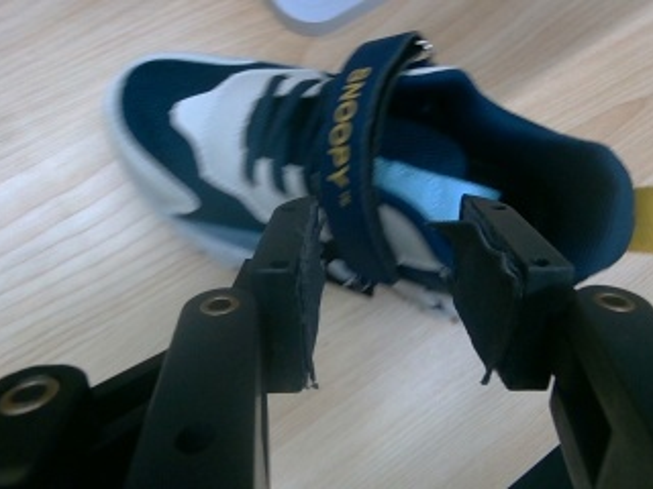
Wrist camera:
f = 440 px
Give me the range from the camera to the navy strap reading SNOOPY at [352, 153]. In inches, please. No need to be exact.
5 in
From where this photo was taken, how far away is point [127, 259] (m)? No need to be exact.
0.22 m
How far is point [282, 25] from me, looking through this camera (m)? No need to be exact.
0.24 m
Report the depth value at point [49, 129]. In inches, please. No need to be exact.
9 in
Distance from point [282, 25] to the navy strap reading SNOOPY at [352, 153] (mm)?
140 mm
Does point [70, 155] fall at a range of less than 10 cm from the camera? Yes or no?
No
